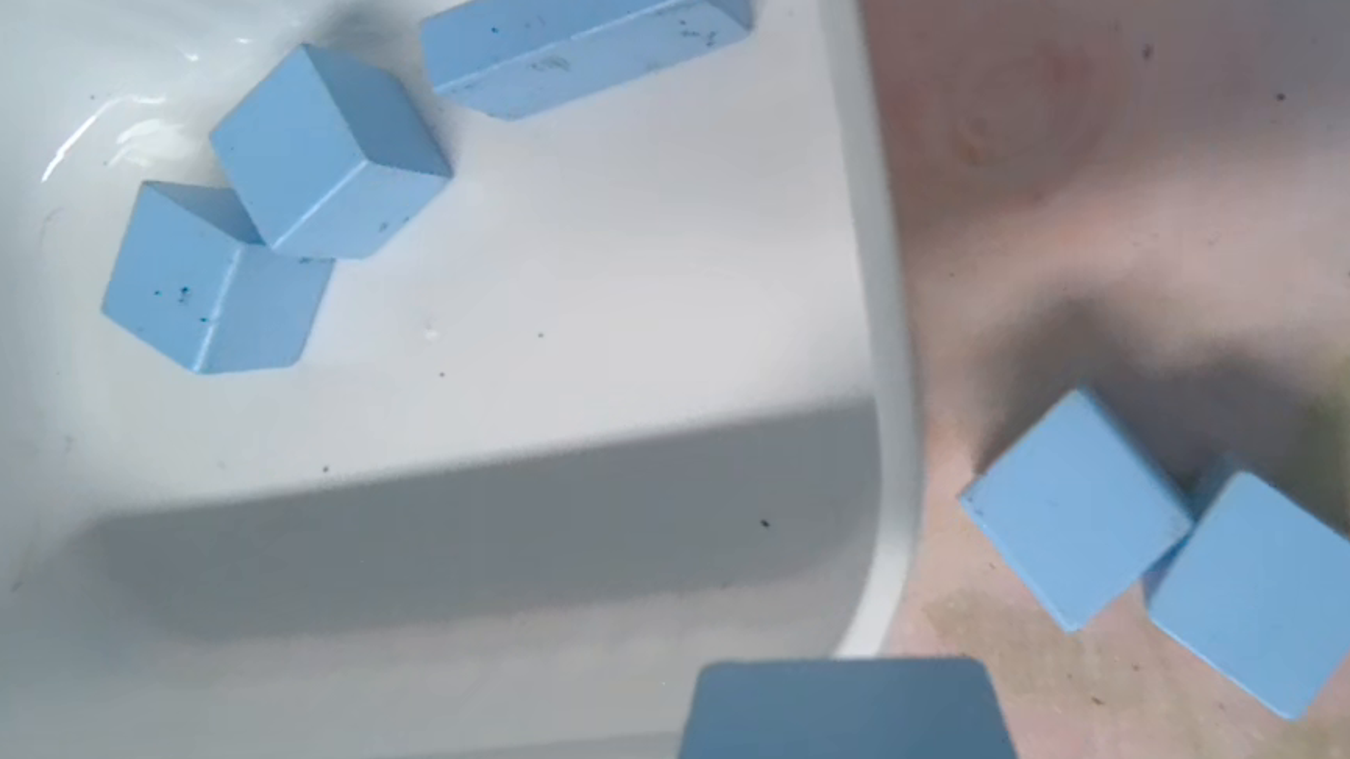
Looking at the picture, what's the actual width of the blue brick at (1074, 503)? Use meters.
=> The width across the blue brick at (1074, 503) works out to 0.029 m.
Which of the blue brick at (1074, 503) or the blue cube at (200, 295) is the shorter distance from the camera?
=> The blue brick at (1074, 503) and the blue cube at (200, 295) differ in depth, and the closer of them is the blue brick.
If I drew a straight line from the blue cube at (200, 295) to the blue brick at (1074, 503), how long would it be? Use meters.
=> The 3D distance between the blue cube at (200, 295) and the blue brick at (1074, 503) comes to 0.187 m.
